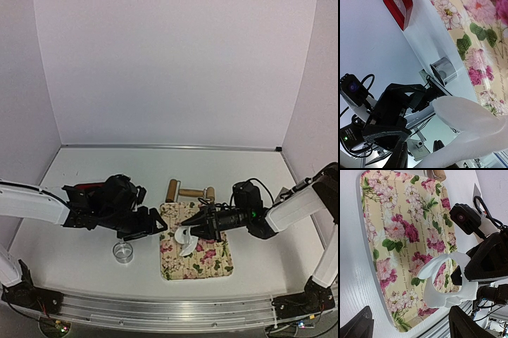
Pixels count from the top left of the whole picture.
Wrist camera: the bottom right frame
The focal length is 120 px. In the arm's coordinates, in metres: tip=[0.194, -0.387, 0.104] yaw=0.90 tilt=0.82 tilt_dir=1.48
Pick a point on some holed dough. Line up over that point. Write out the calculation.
Holed dough: at (458, 296)
Spot straight below the gripper: (368, 284)
Error right in the image ≈ 0.075 m
Error up in the image ≈ -0.008 m
Image right, in the arm's axes = (cos(yaw), sin(yaw)) = (cos(0.90), sin(0.90)) = (0.622, 0.783)
Image up, in the arm's axes = (-sin(yaw), cos(yaw)) = (-0.783, 0.622)
Move = error right * image right + error up * image up = 0.075 * (0.622, 0.783) + (-0.008) * (-0.783, 0.622) = (0.053, 0.054) m
Target = tip + move = (0.194, -0.387) + (0.053, 0.054) = (0.247, -0.333) m
Length of the move = sqrt(0.053^2 + 0.054^2) = 0.076 m
Lined up to begin with (within 0.02 m)? 0.076 >= 0.02, so no
